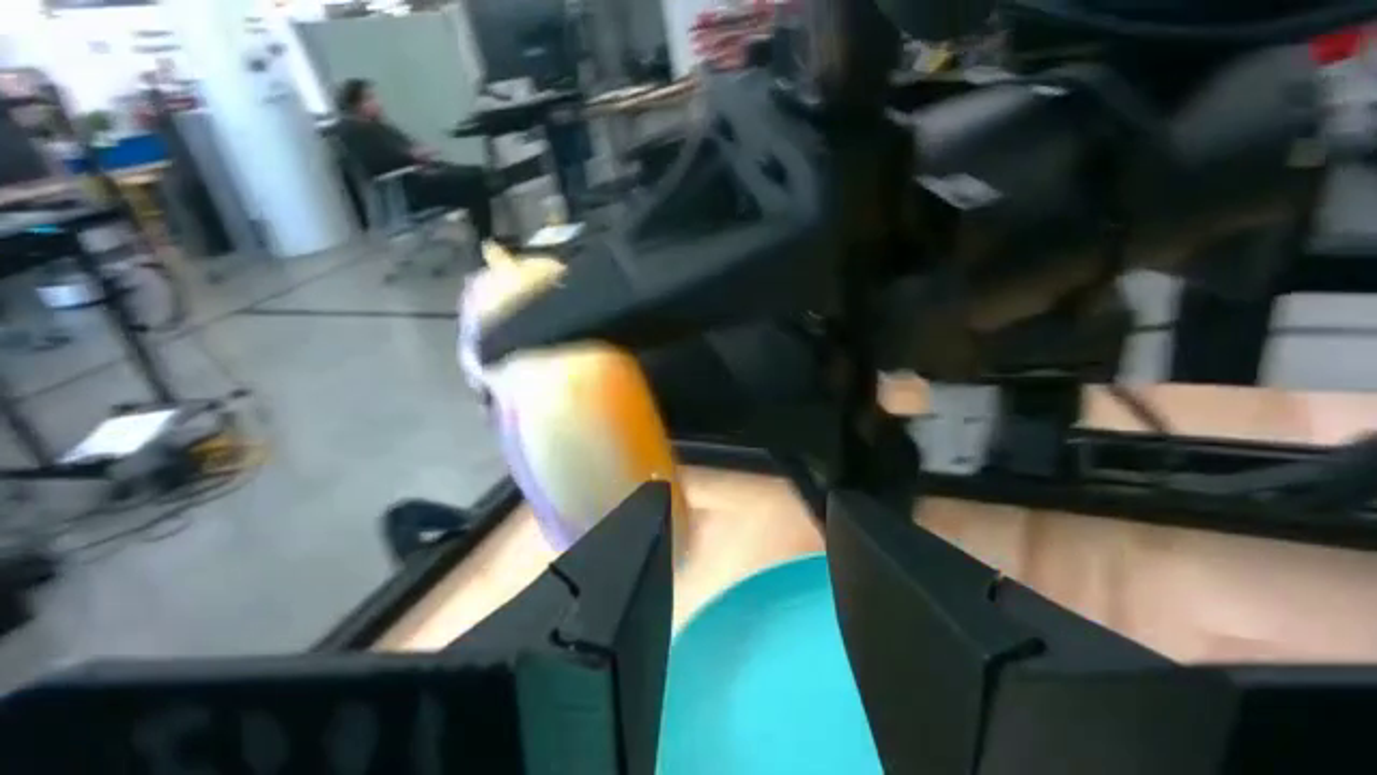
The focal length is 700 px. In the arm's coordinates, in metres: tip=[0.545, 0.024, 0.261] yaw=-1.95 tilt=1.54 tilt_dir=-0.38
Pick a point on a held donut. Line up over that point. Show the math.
Held donut: pixel (575, 420)
Spot straight below the gripper: below the picture
Error right in the picture ~ -0.033 m
Error up in the picture ~ 0.031 m
Picture right, in the arm's axes = (cos(yaw), sin(yaw)) = (cos(-1.95), sin(-1.95)) = (-0.370, -0.929)
Picture up, in the arm's axes = (-sin(yaw), cos(yaw)) = (0.929, -0.370)
Move = error right * picture right + error up * picture up = -0.033 * (-0.370, -0.929) + 0.031 * (0.929, -0.370) = (0.041, 0.019) m
Goal = tip + move = (0.545, 0.024) + (0.041, 0.019) = (0.586, 0.043) m
Distance to move = sqrt(0.041**2 + 0.019**2) = 0.045 m
Already lined up (within 0.02 m)? 0.045 >= 0.02, so no
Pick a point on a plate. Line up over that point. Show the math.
Plate: pixel (741, 644)
Spot straight below the gripper: below the picture
Error right in the picture ~ -0.010 m
Error up in the picture ~ 0.209 m
Picture right, in the arm's axes = (cos(yaw), sin(yaw)) = (cos(-1.95), sin(-1.95)) = (-0.370, -0.929)
Picture up, in the arm's axes = (-sin(yaw), cos(yaw)) = (0.929, -0.370)
Move = error right * picture right + error up * picture up = -0.010 * (-0.370, -0.929) + 0.209 * (0.929, -0.370) = (0.198, -0.068) m
Goal = tip + move = (0.545, 0.024) + (0.198, -0.068) = (0.743, -0.044) m
Distance to move = sqrt(0.198**2 + (-0.068)**2) = 0.209 m
Already lined up (within 0.02 m)? 0.209 >= 0.02, so no
